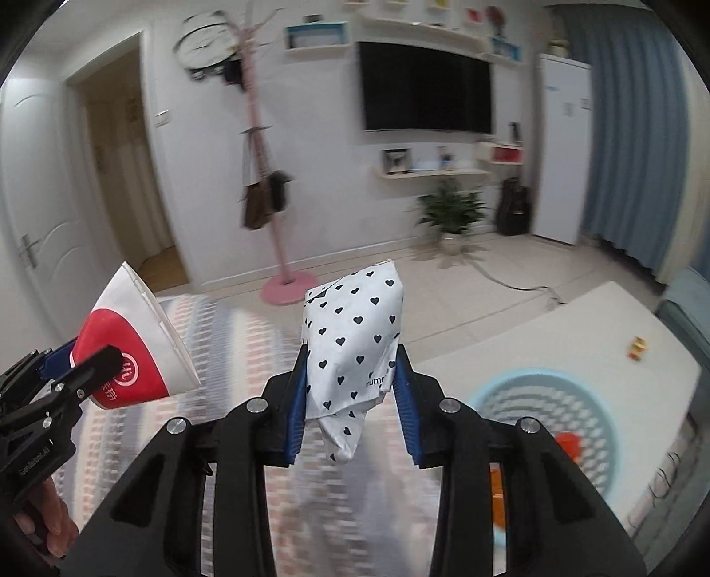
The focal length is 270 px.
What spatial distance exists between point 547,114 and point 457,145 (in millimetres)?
930

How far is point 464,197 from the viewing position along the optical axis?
1.78 meters

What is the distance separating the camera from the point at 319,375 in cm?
9.7

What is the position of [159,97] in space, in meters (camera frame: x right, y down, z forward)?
(-1.219, -1.192, 1.044)

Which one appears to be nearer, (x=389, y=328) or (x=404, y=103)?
(x=389, y=328)

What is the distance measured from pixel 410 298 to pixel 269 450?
1.55 meters

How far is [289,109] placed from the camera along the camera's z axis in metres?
1.38

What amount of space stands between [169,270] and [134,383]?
2.73 meters

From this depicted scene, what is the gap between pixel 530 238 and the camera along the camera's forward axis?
6.957ft

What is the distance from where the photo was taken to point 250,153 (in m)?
1.27

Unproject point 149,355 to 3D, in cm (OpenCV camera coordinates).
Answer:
(-12.3, 4.0, 12.5)

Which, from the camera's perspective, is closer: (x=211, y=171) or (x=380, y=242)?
(x=211, y=171)

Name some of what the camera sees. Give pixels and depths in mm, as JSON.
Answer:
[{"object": "white heart-print paper wrapper", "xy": [355, 332], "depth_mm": 101}, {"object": "pale blue perforated plastic basket", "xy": [546, 399], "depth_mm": 329}]

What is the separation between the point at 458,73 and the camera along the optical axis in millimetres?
1387

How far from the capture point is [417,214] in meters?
1.98

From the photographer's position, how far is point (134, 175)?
2162 mm

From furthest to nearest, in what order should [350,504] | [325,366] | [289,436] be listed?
[350,504] → [325,366] → [289,436]

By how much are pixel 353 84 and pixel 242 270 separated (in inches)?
58.41
